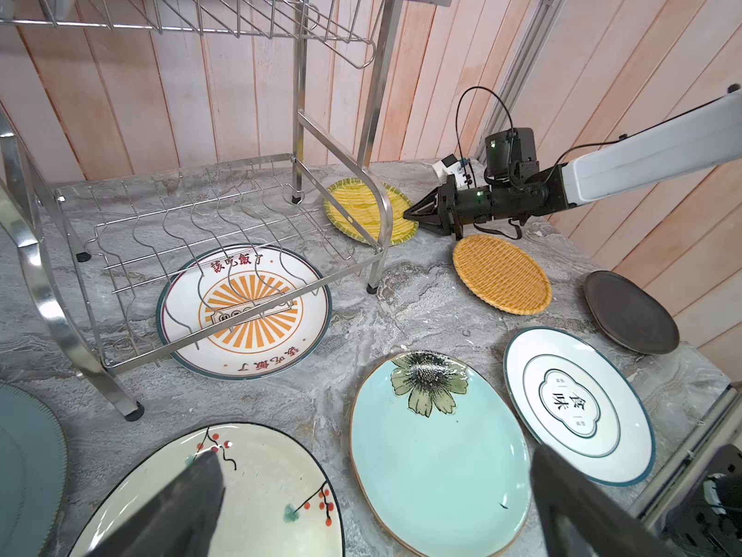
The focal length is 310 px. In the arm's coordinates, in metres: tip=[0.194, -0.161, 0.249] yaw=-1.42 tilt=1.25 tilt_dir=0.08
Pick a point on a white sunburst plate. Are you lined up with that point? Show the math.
White sunburst plate: pixel (243, 273)
Where the gripper would land if it went straight down: (318, 556)
Error right in the image ≈ -0.142 m
Error up in the image ≈ 0.285 m
Image right, in the arm's axes = (cos(yaw), sin(yaw)) = (cos(-1.42), sin(-1.42)) = (0.150, -0.989)
Image up, in the arm's axes = (-sin(yaw), cos(yaw)) = (0.989, 0.150)
Move = error right * image right + error up * image up = -0.142 * (0.150, -0.989) + 0.285 * (0.989, 0.150) = (0.261, 0.183) m
New position = tip + move = (0.194, -0.161) + (0.261, 0.183) = (0.455, 0.022) m
Length of the move = sqrt(0.261^2 + 0.183^2) = 0.319 m
Lined up (within 0.02 m)? 0.319 >= 0.02, so no
